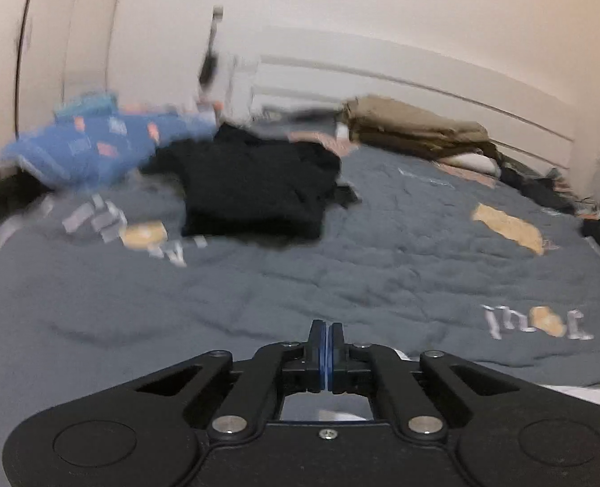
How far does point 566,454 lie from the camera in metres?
0.038

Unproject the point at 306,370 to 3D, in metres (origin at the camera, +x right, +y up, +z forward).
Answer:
(0.001, -0.041, 0.102)

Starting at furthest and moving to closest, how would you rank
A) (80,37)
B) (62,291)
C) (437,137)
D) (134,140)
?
(80,37)
(437,137)
(134,140)
(62,291)

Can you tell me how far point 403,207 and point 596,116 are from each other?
1.679 m

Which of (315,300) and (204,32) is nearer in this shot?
(315,300)

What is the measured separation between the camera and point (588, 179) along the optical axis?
1371 millimetres

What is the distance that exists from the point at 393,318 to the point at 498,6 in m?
1.749

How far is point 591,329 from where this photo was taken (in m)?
0.342

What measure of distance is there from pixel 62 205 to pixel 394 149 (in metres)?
1.092

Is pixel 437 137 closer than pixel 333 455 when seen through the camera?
No

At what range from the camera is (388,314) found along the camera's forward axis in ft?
1.120

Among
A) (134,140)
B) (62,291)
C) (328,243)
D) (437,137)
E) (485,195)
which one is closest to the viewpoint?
(62,291)

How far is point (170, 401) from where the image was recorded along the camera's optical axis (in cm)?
6.8

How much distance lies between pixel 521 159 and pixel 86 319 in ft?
5.896

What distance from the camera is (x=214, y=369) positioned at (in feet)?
0.294

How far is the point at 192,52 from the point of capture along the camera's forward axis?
5.144 ft

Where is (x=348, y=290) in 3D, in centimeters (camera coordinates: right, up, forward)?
(5.4, -5.3, 36.8)

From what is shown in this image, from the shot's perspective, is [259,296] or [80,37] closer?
[259,296]

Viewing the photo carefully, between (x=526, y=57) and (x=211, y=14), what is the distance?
5.503ft

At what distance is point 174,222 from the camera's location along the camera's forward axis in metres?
0.441

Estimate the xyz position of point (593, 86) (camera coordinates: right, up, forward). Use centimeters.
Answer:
(160.3, 90.0, 115.4)

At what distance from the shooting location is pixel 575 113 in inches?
48.42

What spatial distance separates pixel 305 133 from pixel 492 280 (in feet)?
3.106
